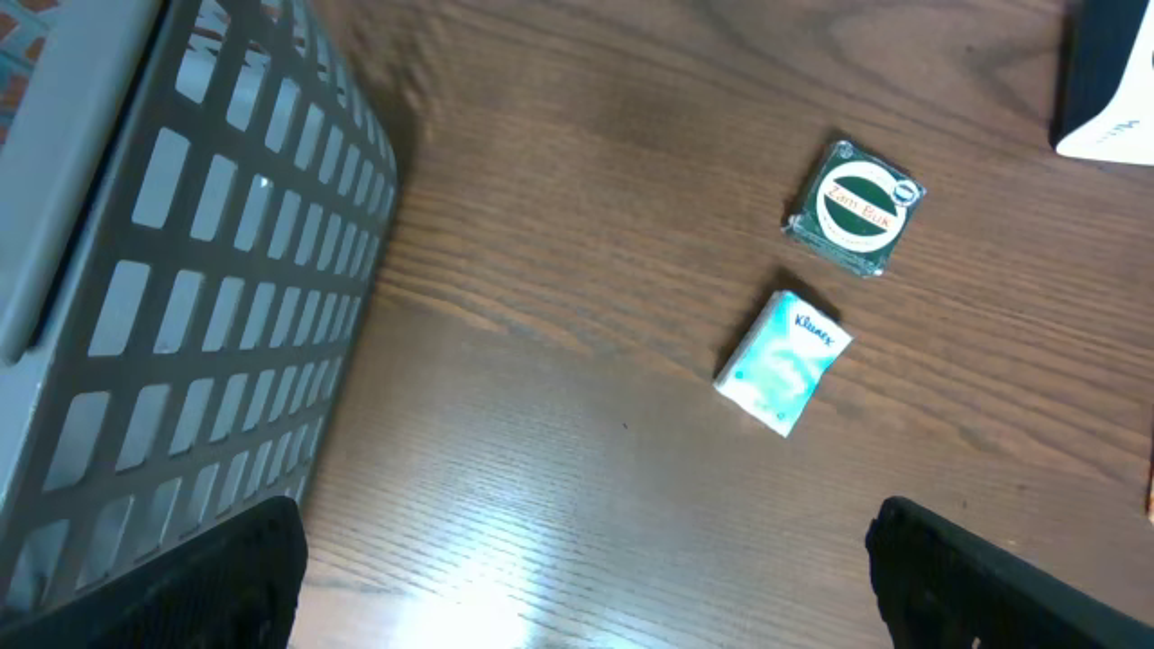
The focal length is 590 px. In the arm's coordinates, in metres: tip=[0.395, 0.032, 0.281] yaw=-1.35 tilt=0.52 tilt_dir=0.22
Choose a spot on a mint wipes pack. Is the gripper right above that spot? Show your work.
Mint wipes pack: at (796, 341)
Where the gripper would land: (580, 406)
Error right in the image ≈ 0.128 m
Error up in the image ≈ 0.042 m
Image right, in the arm's axes = (cos(yaw), sin(yaw)) = (cos(-1.35), sin(-1.35)) = (0.219, -0.976)
Image up, in the arm's axes = (-sin(yaw), cos(yaw)) = (0.976, 0.219)
Move = error right × image right + error up × image up = 0.128 × (0.219, -0.976) + 0.042 × (0.976, 0.219) = (0.069, -0.116) m
New position = tip + move = (0.395, 0.032) + (0.069, -0.116) = (0.464, -0.084) m
Distance to move = √(0.069² + (-0.116)²) = 0.135 m
Lined up (within 0.02 m)? 0.135 ≥ 0.02, so no
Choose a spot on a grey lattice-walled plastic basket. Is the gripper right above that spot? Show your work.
Grey lattice-walled plastic basket: at (199, 164)
Where the gripper would land: (580, 406)
Error right in the image ≈ -0.111 m
Error up in the image ≈ 0.084 m
Image right, in the arm's axes = (cos(yaw), sin(yaw)) = (cos(-1.35), sin(-1.35)) = (0.219, -0.976)
Image up, in the arm's axes = (-sin(yaw), cos(yaw)) = (0.976, 0.219)
Move = error right × image right + error up × image up = -0.111 × (0.219, -0.976) + 0.084 × (0.976, 0.219) = (0.058, 0.127) m
New position = tip + move = (0.395, 0.032) + (0.058, 0.127) = (0.453, 0.159) m
Distance to move = √(0.058² + 0.127²) = 0.140 m
Lined up (within 0.02 m)? 0.140 ≥ 0.02, so no
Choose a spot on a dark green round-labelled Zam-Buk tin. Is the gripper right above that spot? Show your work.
Dark green round-labelled Zam-Buk tin: at (862, 197)
Where the gripper would land: (580, 406)
Error right in the image ≈ 0.173 m
Error up in the image ≈ 0.130 m
Image right, in the arm's axes = (cos(yaw), sin(yaw)) = (cos(-1.35), sin(-1.35)) = (0.219, -0.976)
Image up, in the arm's axes = (-sin(yaw), cos(yaw)) = (0.976, 0.219)
Move = error right × image right + error up × image up = 0.173 × (0.219, -0.976) + 0.130 × (0.976, 0.219) = (0.165, -0.140) m
New position = tip + move = (0.395, 0.032) + (0.165, -0.140) = (0.560, -0.108) m
Distance to move = √(0.165² + (-0.140)²) = 0.216 m
Lined up (within 0.02 m)? 0.216 ≥ 0.02, so no
